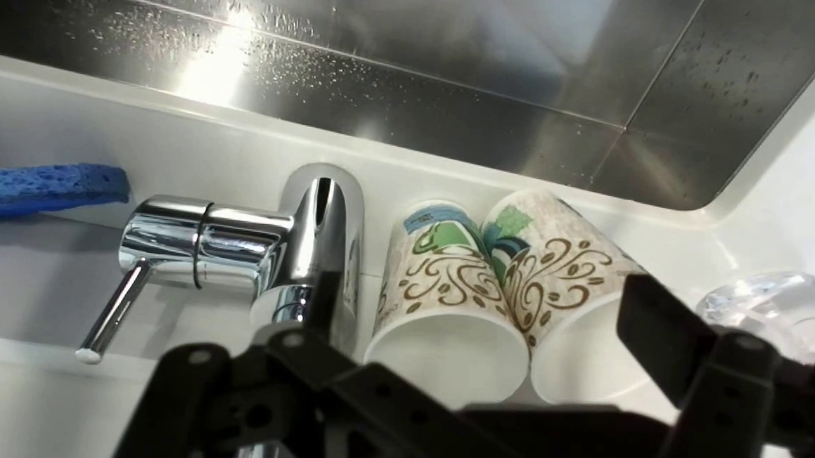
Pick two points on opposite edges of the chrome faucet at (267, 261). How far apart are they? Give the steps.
True size ≈ 12.3 cm
Edges: (121, 266), (359, 258)
Apparent size = √((359 − 121)² + (266 − 258)²) = 238 px
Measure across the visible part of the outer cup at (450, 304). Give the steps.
True size ≈ 7.2 cm
Edges: (381, 289), (510, 318)
Apparent size = √((510 − 381)² + (318 − 289)²) = 132 px
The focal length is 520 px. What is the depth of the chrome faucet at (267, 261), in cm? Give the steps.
Distance from the camera = focal length × true size ÷ apparent size = 520 × 12.3 ÷ 238 = 26.9 cm
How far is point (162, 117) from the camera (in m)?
0.302
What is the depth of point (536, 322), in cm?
25.9
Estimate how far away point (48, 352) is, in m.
0.280
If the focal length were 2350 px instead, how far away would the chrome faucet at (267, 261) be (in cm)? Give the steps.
Distance from the camera = focal length × true size ÷ apparent size = 2350 × 12.3 ÷ 238 = 121.4 cm
